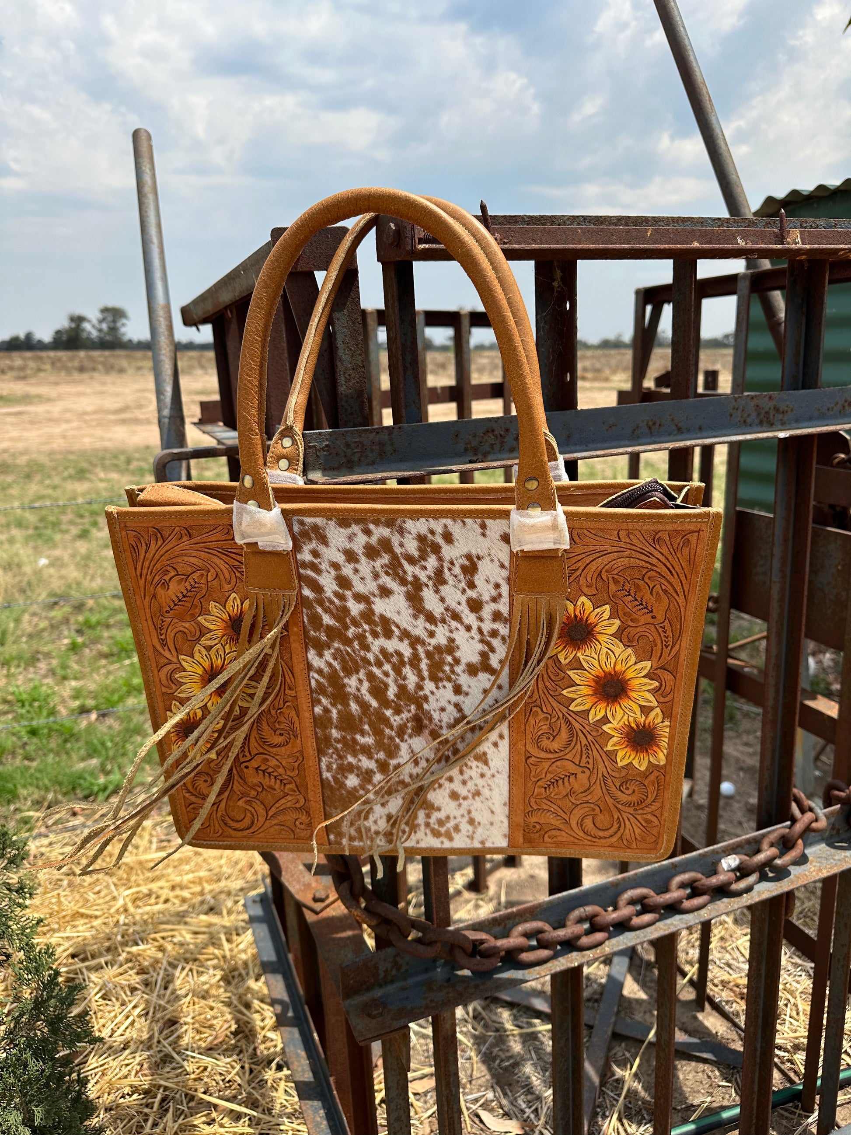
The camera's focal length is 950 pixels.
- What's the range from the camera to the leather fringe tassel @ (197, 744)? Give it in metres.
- ~0.658 m
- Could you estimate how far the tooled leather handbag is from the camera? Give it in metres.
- ~0.654 m
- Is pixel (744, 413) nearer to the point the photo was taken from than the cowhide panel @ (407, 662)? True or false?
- False
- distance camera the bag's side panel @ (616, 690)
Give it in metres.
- ~0.665 m
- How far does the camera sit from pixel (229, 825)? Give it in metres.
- ~0.711 m
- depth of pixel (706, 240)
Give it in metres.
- ~0.754 m
